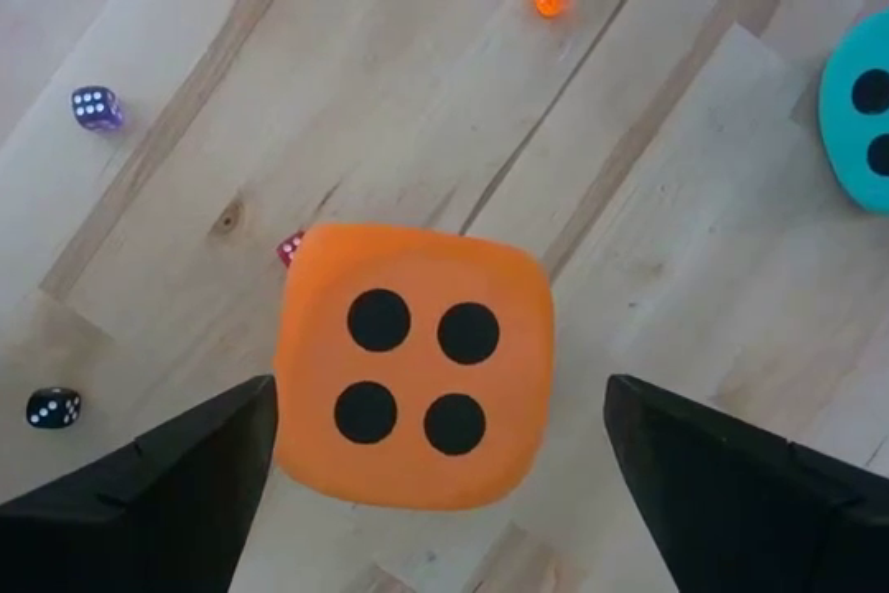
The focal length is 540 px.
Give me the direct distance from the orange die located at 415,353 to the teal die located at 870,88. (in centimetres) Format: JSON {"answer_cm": 21.5}
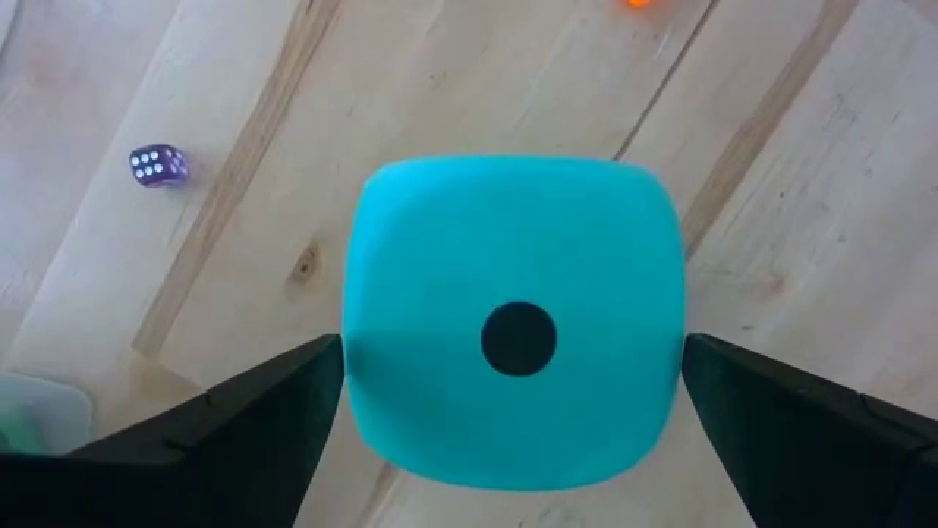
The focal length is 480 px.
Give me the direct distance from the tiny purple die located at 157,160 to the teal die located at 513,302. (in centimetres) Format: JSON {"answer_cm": 14.9}
